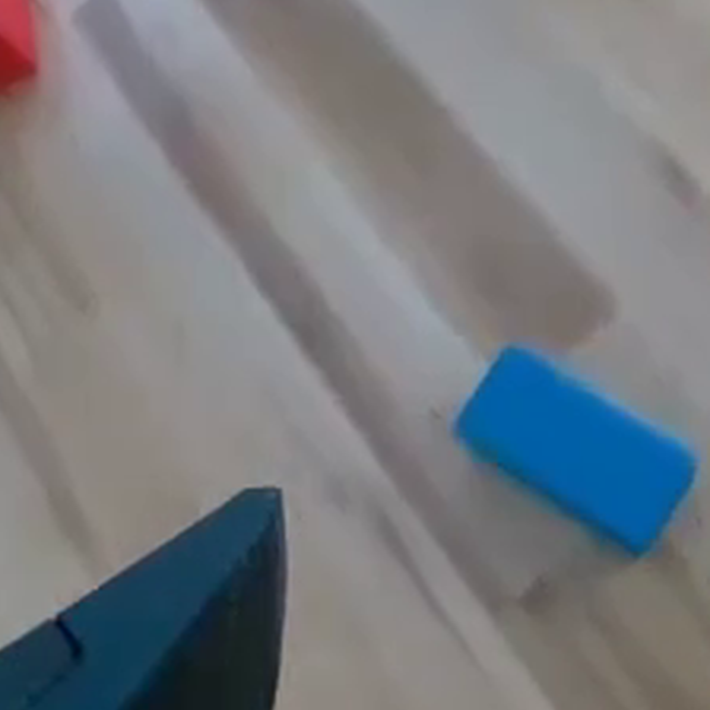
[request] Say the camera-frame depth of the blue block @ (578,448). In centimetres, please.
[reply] 27.6 centimetres
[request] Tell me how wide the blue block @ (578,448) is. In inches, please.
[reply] 1.3 inches
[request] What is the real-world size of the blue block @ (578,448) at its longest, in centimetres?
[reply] 6.3 centimetres
